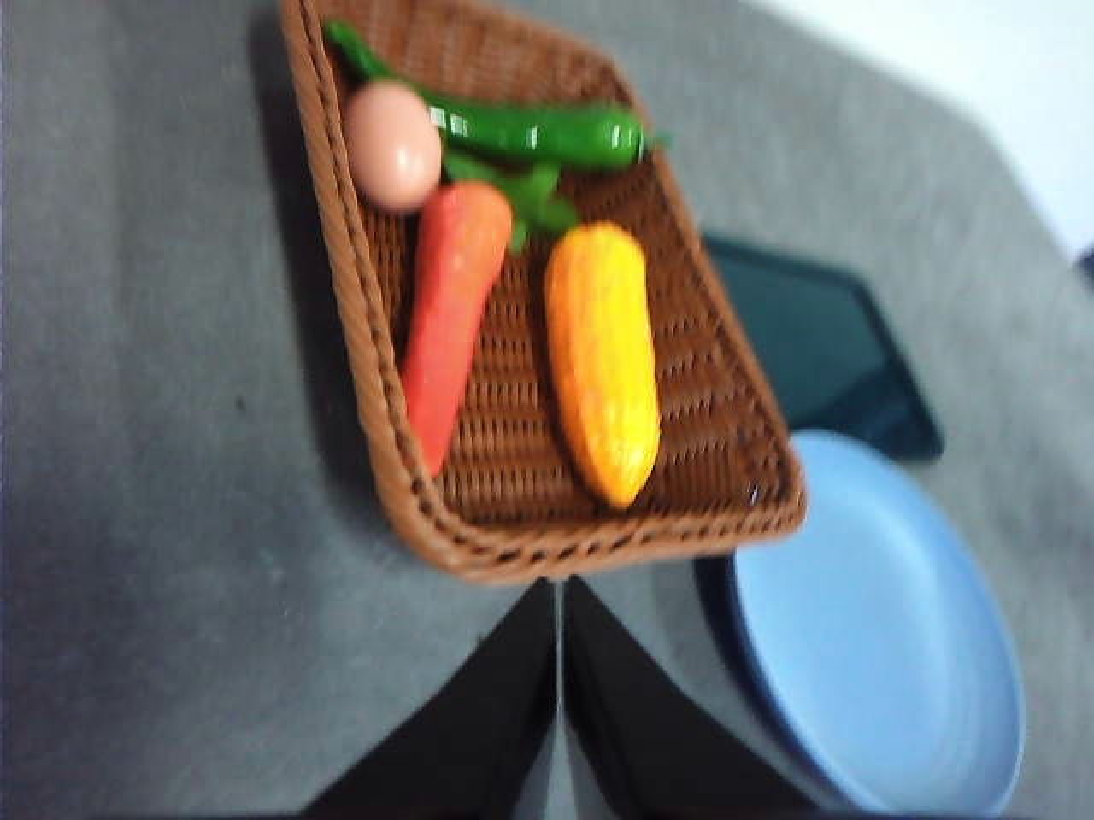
Report the depth value at the orange carrot at (448, 315). Roughly is fine. Tell me briefly.
Answer: Roughly 12 inches.
I'm wondering whether the corn at (602, 359) is less wide than 3.5 inches.
Answer: yes
How much distance separates the camera from the green pepper at (532, 130)? Roughly is fine. Tell me briefly.
Answer: Somewhere near 15 inches.
In the actual world, the small pinkish-orange round fruit at (395, 144) is how far from the orange carrot at (448, 315)? Roughly is fine. Tell me briefly.
Answer: About 3 inches apart.
